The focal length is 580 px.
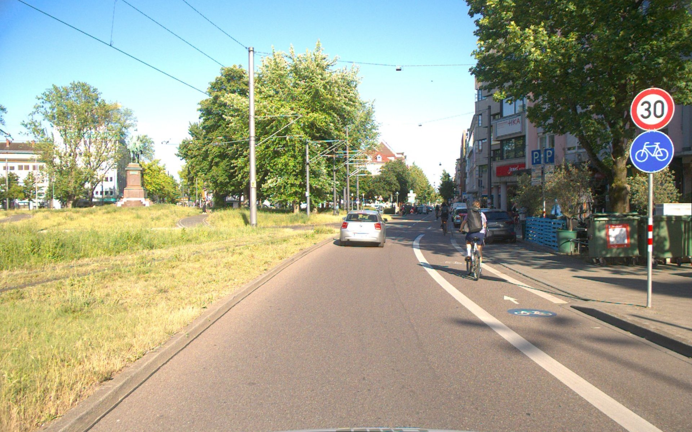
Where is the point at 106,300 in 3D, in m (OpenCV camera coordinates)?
(-3.72, 1.28, 8.83)

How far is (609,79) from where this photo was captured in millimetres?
16136

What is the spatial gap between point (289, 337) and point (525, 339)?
2857 millimetres

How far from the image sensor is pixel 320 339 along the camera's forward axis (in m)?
6.87

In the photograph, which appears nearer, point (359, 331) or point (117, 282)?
point (359, 331)

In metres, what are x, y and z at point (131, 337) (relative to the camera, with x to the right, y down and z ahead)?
(-2.33, 1.26, 6.16)

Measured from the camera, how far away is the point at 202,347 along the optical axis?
6.39 meters

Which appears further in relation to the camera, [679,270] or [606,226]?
[606,226]

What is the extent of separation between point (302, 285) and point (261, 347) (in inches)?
206

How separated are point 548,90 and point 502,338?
12833 millimetres

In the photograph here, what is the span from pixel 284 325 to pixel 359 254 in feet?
39.8

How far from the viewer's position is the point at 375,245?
931 inches

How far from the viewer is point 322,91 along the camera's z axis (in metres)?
52.6

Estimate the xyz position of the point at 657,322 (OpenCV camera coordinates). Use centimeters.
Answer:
(403, 138, 767)

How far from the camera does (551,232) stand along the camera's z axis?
21.2 meters

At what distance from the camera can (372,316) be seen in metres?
8.29

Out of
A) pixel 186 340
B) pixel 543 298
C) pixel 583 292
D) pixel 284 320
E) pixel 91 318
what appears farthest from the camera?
pixel 583 292

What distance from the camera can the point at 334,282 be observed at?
12258mm

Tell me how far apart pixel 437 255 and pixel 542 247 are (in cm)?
439

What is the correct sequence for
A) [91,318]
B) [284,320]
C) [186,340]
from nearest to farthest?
[186,340], [91,318], [284,320]

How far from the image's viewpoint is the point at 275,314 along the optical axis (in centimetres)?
837

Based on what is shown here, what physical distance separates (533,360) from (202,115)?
209 ft
